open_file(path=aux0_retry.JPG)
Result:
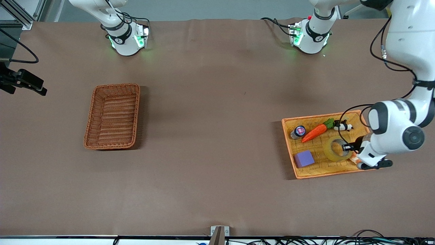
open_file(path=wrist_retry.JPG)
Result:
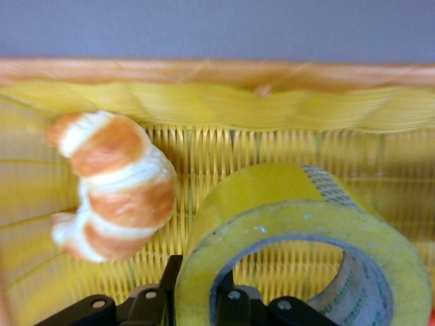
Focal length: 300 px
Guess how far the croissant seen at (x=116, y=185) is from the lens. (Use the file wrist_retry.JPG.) approximately 16.2 centimeters
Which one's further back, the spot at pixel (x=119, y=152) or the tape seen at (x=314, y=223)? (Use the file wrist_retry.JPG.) the spot at pixel (x=119, y=152)
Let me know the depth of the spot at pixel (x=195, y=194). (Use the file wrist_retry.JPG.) approximately 21.1 centimeters
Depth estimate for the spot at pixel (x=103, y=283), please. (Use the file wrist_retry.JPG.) approximately 23.0 centimeters
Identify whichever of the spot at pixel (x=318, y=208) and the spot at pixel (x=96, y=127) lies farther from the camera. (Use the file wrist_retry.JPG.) the spot at pixel (x=96, y=127)
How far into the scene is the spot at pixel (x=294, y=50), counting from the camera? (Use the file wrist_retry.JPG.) approximately 19.1 centimeters
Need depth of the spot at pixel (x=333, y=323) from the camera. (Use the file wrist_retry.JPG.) approximately 9.8 centimeters
